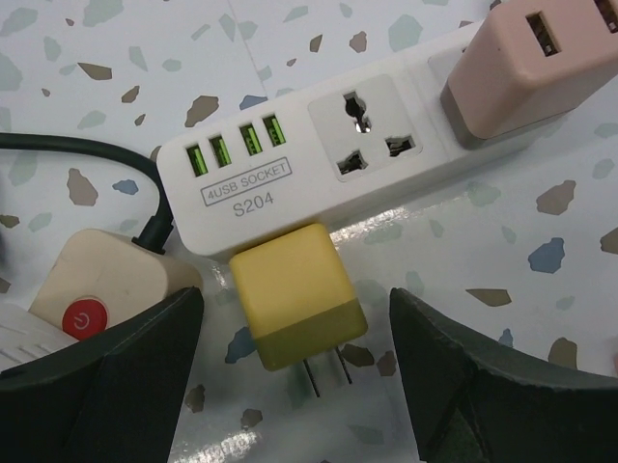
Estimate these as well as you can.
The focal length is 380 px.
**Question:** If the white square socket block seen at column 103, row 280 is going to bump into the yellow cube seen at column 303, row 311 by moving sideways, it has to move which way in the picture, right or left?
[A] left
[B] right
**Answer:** B

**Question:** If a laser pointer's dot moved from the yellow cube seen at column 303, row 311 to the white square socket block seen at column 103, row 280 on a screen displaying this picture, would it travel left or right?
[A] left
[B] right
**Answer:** A

